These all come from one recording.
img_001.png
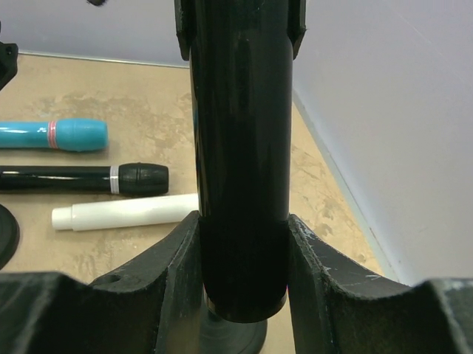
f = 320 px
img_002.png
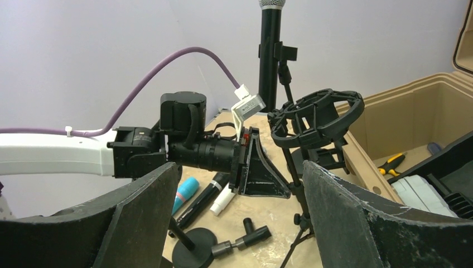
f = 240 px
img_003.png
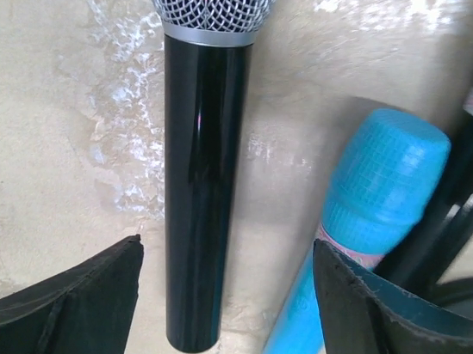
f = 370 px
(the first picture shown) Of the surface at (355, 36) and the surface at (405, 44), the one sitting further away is the surface at (355, 36).
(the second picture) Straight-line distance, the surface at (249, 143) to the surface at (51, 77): sixty-three centimetres.
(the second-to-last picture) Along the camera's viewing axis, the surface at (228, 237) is fifty-five centimetres out.
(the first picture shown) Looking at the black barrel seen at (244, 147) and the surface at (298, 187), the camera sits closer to the black barrel seen at (244, 147).
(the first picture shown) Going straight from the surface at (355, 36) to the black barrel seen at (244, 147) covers fifty-four centimetres.
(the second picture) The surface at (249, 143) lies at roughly thirty-six centimetres from the camera.
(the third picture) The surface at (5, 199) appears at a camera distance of twenty-three centimetres.
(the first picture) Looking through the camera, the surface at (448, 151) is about thirty-nine centimetres away.
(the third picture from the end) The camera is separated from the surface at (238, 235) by eleven centimetres.
